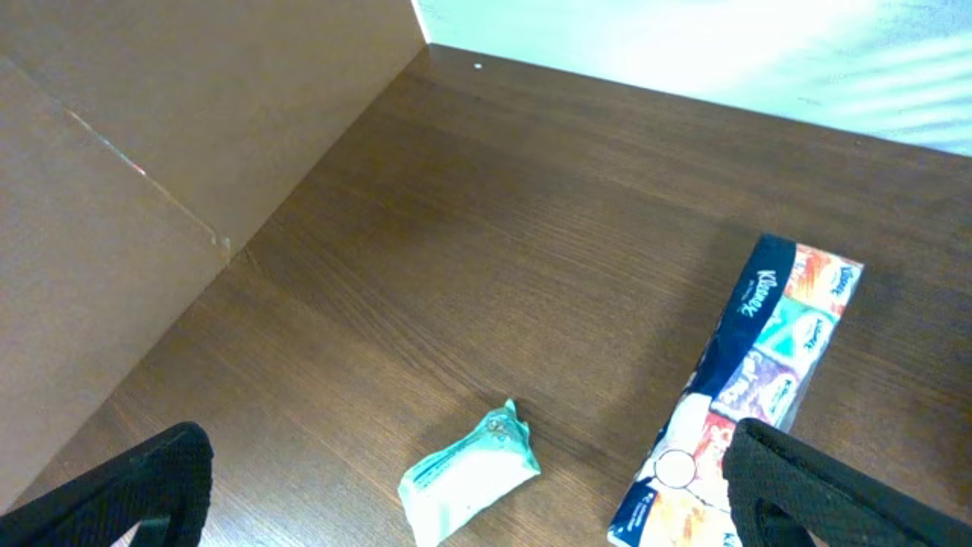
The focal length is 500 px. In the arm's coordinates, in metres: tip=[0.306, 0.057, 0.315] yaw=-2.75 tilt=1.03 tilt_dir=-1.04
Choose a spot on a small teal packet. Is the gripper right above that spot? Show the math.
Small teal packet: at (467, 476)
Spot straight below the gripper: below the image
Gap right in the image ≈ -0.079 m
Gap up in the image ≈ 0.045 m
Image right, in the arm's axes = (cos(yaw), sin(yaw)) = (cos(-2.75), sin(-2.75)) = (-0.924, -0.382)
Image up, in the arm's axes = (-sin(yaw), cos(yaw)) = (0.382, -0.924)
Move = gap right * image right + gap up * image up = -0.079 * (-0.924, -0.382) + 0.045 * (0.382, -0.924) = (0.090, -0.011) m
Target = tip + move = (0.306, 0.057) + (0.090, -0.011) = (0.396, 0.046) m
Distance to move = sqrt(0.090^2 + (-0.011)^2) = 0.091 m
Lined up (within 0.02 m)? 0.091 >= 0.02, so no
